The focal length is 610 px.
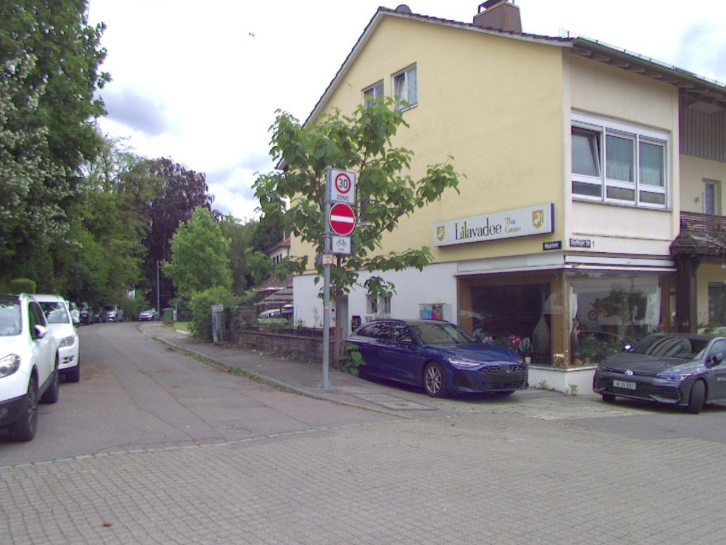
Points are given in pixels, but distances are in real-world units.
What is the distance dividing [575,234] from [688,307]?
4455mm

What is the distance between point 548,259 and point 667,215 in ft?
12.9

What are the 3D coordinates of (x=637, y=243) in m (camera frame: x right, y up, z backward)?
(6.21, 0.62, -15.02)

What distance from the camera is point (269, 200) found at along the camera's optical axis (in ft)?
48.2

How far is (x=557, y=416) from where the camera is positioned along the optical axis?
32.7ft

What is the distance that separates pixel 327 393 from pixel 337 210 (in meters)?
3.28

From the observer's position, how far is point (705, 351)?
45.4 ft

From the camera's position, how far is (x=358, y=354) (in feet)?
44.8

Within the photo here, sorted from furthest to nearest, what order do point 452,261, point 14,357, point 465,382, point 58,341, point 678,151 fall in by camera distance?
point 678,151 → point 452,261 → point 465,382 → point 58,341 → point 14,357

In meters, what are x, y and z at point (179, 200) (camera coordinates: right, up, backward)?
(-23.97, 9.07, -77.46)

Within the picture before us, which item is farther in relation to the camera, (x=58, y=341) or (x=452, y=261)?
(x=452, y=261)

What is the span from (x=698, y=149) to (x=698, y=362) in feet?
32.7

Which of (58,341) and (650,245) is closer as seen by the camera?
(58,341)

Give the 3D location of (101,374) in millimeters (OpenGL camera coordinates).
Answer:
(-5367, -2016, -11885)

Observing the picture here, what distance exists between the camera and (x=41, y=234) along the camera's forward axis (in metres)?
13.5

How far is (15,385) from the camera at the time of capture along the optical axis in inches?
227

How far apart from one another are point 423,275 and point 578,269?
421cm

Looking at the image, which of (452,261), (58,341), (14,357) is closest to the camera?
(14,357)

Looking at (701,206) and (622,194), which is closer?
(622,194)

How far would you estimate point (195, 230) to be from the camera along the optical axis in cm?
4349

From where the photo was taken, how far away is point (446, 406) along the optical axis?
10030mm

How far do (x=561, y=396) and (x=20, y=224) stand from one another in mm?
12265

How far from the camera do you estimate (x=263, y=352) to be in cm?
1697
